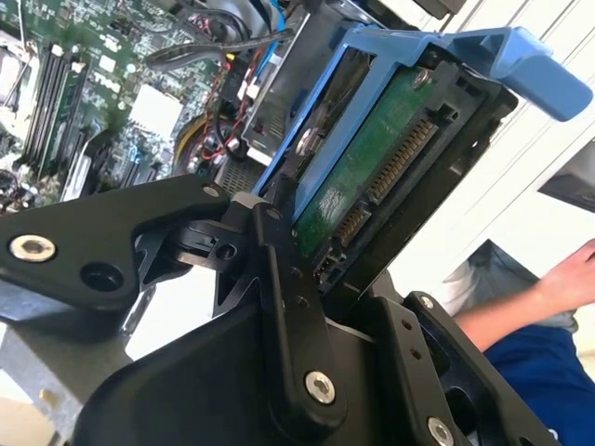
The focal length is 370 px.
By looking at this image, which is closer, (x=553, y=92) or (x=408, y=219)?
(x=553, y=92)

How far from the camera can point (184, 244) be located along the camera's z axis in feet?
0.349

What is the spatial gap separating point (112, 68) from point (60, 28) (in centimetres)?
5.5

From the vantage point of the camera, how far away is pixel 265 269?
92mm

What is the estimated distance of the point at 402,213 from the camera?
4.04 inches

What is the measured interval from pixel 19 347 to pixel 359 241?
0.083m

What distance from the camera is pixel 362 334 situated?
0.330 ft

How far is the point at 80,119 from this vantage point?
39.4 centimetres

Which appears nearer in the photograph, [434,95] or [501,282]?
[434,95]

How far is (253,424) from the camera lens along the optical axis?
0.206ft

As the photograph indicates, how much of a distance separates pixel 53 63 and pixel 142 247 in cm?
36.5

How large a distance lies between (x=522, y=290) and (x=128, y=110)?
27.68 inches

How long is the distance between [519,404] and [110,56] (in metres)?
0.420

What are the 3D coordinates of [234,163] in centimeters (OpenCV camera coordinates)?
(-6.2, -5.8, 37.1)

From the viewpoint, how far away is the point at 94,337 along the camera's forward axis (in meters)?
0.069

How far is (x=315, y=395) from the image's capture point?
0.213ft

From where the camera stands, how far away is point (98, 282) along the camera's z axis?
0.071 meters

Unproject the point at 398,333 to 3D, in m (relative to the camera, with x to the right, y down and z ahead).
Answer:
(0.026, 0.029, 0.095)

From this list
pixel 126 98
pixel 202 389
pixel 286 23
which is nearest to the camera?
pixel 202 389

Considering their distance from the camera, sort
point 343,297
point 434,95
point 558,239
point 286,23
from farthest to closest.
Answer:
point 558,239 → point 286,23 → point 343,297 → point 434,95

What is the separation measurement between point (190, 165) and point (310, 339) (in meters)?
0.319

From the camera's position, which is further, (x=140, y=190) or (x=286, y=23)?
(x=286, y=23)

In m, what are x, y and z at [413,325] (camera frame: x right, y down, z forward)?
(0.032, 0.029, 0.101)
